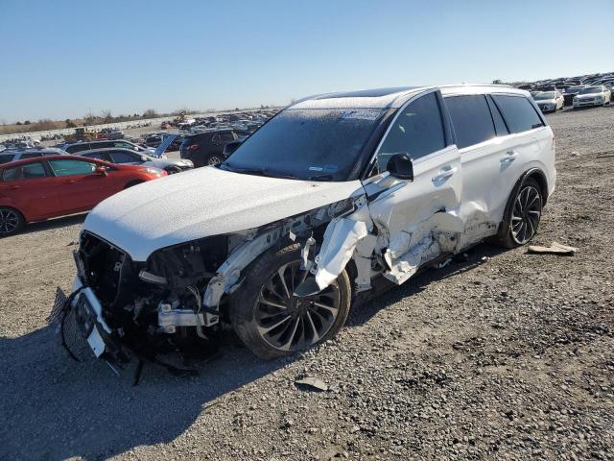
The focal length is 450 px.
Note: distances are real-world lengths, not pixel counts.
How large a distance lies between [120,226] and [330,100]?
243 cm

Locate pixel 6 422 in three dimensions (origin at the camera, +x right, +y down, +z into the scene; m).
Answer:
(-1.97, 1.26, 2.95)

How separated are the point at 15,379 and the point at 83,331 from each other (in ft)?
2.75

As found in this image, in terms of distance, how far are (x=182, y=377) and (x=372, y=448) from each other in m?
1.47

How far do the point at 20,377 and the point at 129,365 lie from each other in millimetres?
828

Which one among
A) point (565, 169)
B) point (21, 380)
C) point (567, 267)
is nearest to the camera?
point (21, 380)

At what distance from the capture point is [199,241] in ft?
10.1

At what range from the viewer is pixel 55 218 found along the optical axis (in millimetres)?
10547

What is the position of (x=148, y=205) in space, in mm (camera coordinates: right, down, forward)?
(-1204, -193, 3406)

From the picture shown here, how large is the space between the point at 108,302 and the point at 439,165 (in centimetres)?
296

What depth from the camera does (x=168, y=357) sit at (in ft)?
11.5

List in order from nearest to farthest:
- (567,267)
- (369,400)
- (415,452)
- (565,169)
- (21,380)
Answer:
(415,452) → (369,400) → (21,380) → (567,267) → (565,169)

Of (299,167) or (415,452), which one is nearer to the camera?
(415,452)

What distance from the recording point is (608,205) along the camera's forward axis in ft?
22.1

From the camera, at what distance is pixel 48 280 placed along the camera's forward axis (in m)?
5.71

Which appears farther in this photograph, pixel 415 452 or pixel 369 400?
pixel 369 400

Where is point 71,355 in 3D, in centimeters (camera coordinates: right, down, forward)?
(-179, 95, 342)

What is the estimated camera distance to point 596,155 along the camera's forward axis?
11.6m

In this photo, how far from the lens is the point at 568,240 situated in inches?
213

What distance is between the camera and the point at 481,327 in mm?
3617

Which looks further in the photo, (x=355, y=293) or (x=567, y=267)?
(x=567, y=267)

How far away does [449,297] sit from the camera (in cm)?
418

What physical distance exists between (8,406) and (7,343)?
1.12m
